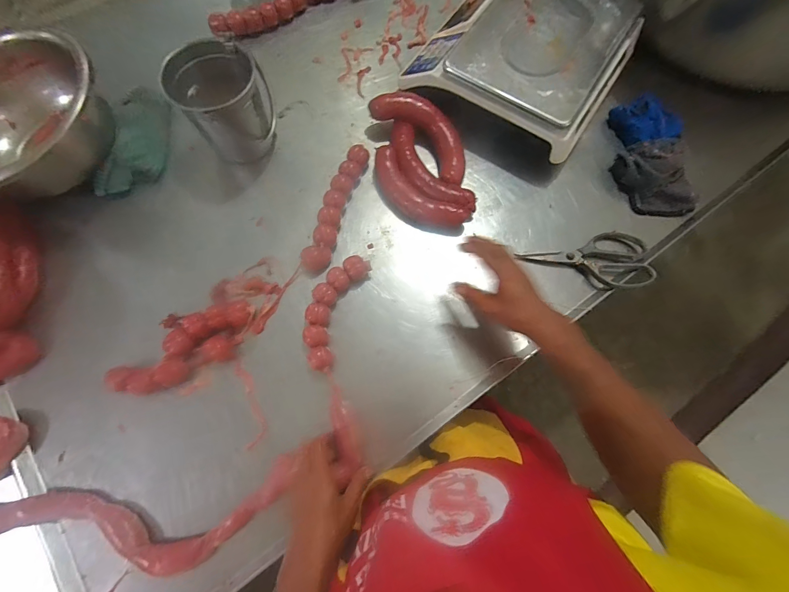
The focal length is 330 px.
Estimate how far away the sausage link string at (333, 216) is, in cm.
56.2
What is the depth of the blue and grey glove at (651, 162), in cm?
58.5
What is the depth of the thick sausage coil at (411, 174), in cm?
57.7
